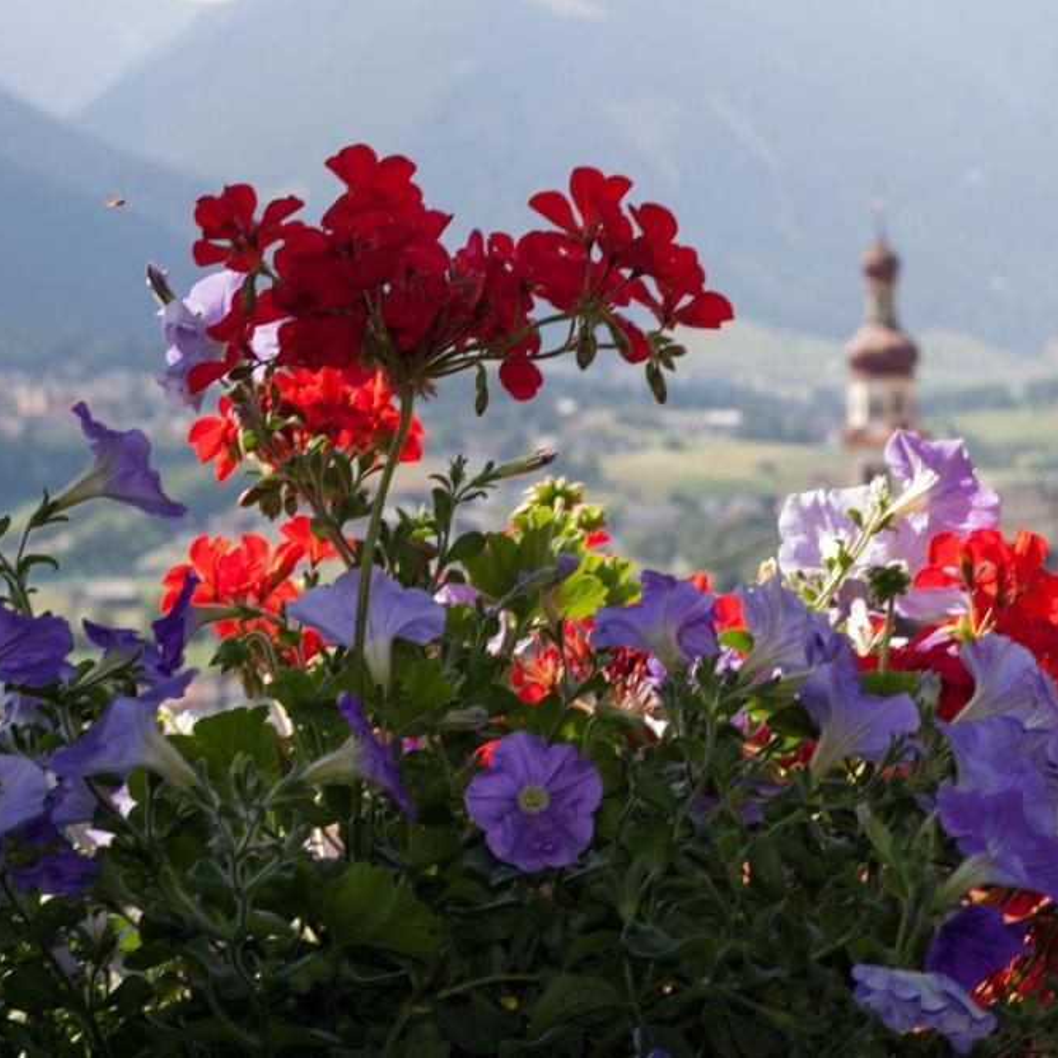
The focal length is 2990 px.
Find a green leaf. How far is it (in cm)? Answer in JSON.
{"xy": [377, 914], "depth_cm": 118.8}
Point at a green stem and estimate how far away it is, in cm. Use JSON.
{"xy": [379, 509], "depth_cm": 134.8}
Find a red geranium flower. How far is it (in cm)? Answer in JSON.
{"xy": [239, 228], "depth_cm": 131.0}
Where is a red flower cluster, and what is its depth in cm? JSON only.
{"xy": [439, 291], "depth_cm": 131.1}
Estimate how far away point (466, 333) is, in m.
1.32
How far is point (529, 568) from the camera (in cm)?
140.7
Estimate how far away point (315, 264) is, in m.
1.29
